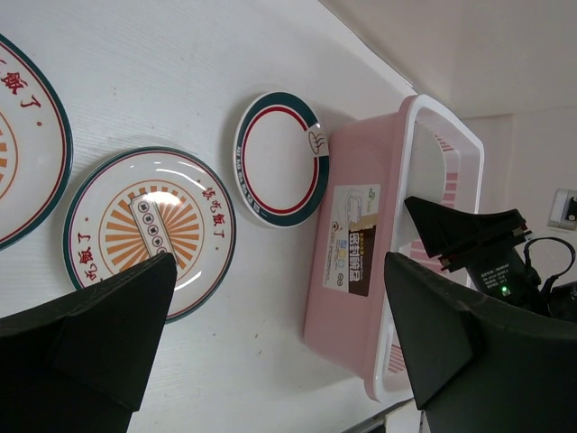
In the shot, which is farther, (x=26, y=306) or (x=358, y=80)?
(x=358, y=80)

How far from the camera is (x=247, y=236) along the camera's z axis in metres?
0.451

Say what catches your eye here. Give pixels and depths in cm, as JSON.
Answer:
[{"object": "dish rack", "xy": [325, 316], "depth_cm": 50.4}]

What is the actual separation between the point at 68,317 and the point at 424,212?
1.299 ft

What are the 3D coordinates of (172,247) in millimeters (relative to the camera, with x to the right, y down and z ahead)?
(-125, 28, 373)

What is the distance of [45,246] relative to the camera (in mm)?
293

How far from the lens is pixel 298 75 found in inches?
19.65

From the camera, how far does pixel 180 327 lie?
39.2 centimetres

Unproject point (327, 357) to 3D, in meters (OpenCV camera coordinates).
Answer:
(0.052, 0.194, 0.501)

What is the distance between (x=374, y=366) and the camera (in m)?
0.422

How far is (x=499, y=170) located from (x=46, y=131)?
0.915 meters

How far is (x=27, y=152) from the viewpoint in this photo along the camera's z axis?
27.7 centimetres

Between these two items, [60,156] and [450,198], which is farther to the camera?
[450,198]

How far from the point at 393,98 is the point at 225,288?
0.503 meters

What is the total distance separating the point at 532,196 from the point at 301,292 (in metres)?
0.626

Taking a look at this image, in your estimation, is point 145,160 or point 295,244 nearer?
point 145,160

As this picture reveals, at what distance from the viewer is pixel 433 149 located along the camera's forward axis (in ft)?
1.432

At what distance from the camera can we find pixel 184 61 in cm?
37.2
